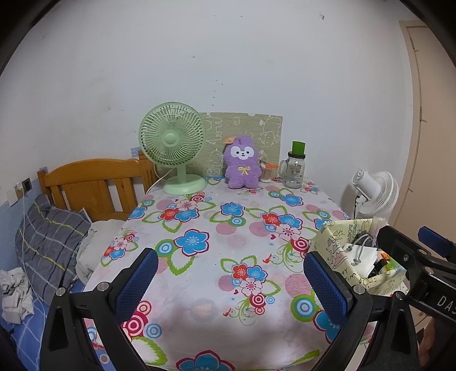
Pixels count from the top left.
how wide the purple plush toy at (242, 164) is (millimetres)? 135 mm
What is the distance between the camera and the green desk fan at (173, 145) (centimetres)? 49.0 cm
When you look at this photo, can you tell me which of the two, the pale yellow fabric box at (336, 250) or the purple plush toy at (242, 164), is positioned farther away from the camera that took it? the purple plush toy
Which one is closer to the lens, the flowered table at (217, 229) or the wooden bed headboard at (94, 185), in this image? the flowered table
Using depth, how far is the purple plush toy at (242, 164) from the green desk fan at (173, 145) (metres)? 0.266 m
